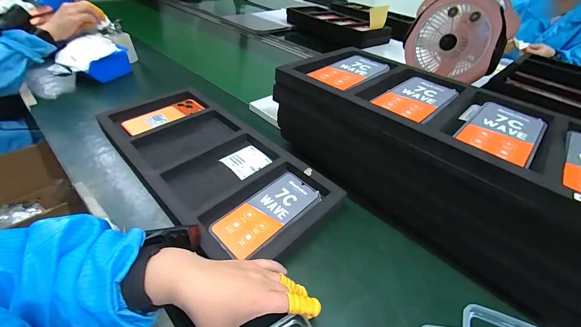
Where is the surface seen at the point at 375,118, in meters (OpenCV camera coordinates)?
(0.108, -0.058, 0.326)

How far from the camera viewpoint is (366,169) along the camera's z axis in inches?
15.74

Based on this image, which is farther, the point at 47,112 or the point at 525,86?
the point at 525,86

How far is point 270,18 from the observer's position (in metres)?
1.350

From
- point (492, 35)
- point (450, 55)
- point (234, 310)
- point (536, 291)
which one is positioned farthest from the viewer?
point (450, 55)

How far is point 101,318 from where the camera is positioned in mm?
227

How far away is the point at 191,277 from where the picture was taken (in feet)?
0.823

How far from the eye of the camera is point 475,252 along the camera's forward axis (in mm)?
323

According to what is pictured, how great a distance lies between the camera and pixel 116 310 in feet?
0.753

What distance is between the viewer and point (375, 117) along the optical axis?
32.6 centimetres

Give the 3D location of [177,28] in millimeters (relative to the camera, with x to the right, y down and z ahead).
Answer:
(-541, -646, 1228)

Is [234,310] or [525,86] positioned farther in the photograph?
[525,86]

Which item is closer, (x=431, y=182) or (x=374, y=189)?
(x=431, y=182)

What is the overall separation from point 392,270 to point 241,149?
33.8cm

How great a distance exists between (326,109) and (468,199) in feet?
0.696

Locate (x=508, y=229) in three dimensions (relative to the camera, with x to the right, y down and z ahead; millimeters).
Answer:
(239, 72, 282)

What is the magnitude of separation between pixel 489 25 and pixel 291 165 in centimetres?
67.5

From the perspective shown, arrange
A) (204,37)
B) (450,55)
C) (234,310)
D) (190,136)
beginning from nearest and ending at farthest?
(234,310) < (190,136) < (450,55) < (204,37)

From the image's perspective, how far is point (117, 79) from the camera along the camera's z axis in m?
0.725

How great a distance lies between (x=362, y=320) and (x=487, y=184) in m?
0.207

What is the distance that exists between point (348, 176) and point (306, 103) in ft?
0.474

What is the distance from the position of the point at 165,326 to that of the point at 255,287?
4.87 inches

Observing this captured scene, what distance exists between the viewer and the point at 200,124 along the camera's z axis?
56.7 cm
